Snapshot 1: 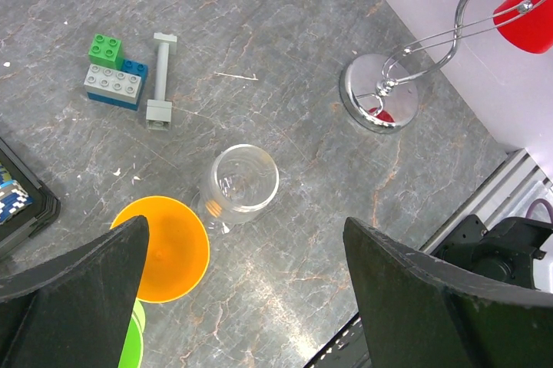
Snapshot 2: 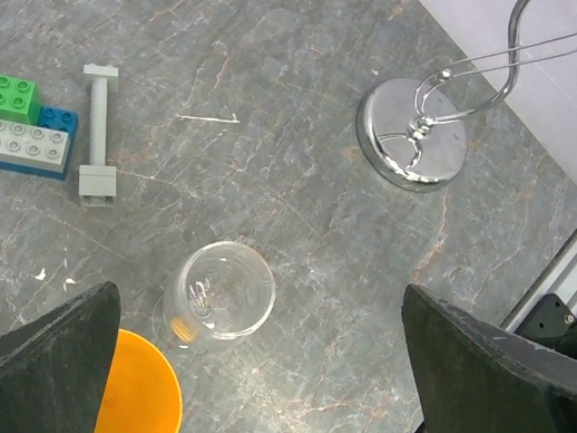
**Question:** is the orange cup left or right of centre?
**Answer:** left

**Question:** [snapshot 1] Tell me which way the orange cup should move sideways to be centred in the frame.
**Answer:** right

